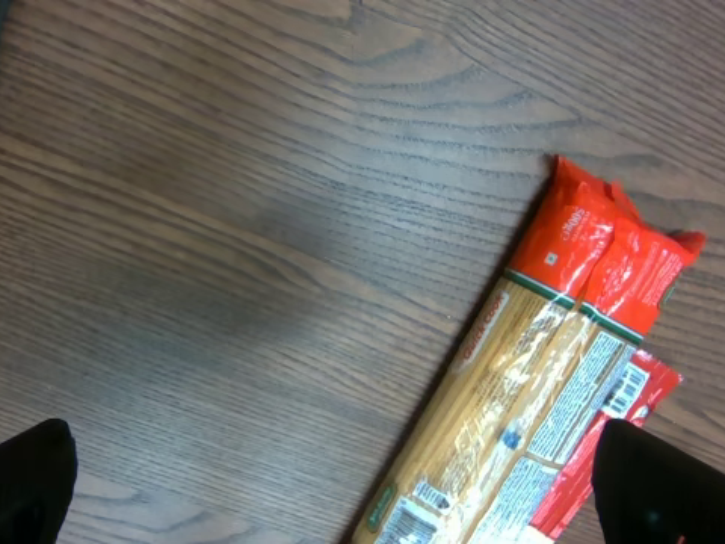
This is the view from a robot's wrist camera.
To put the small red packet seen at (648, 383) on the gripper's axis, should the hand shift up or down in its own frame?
down
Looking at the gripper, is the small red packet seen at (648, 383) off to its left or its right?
right
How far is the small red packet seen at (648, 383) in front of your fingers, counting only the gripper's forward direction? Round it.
16 cm
